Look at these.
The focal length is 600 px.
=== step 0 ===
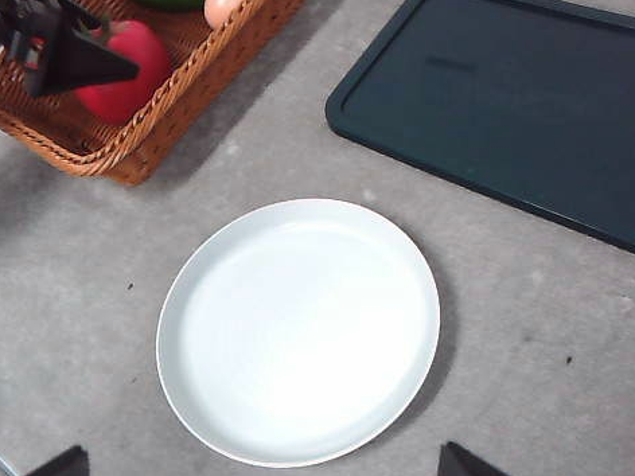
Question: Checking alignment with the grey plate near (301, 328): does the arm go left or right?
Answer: right

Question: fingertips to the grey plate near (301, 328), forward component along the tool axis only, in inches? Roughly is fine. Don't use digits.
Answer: ten inches

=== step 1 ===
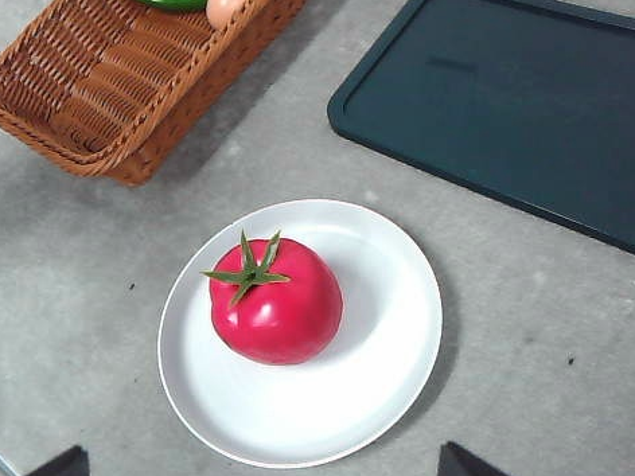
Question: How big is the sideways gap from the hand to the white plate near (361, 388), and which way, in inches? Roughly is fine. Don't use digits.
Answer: right by two inches

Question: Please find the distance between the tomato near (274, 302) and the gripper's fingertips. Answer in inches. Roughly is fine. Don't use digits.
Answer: nine inches

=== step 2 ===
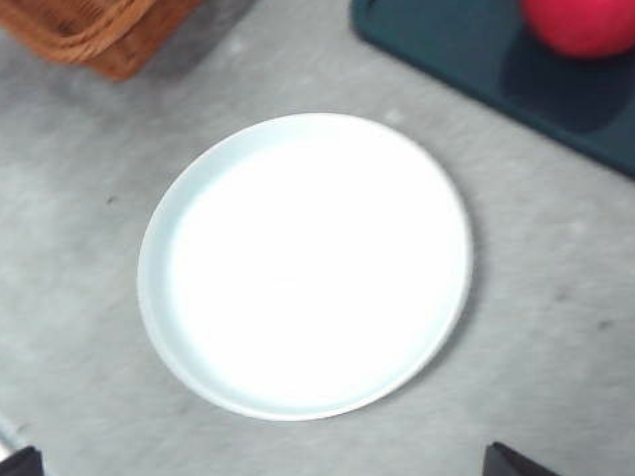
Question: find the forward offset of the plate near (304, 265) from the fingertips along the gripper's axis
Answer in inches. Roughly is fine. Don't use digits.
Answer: nine inches

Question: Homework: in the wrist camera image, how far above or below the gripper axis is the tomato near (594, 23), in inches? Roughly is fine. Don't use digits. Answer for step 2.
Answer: up by four inches

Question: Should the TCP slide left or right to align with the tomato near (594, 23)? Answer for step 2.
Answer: right

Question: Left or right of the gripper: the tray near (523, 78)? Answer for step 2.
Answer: right

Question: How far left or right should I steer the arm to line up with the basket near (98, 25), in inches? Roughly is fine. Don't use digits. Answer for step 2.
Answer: left by four inches

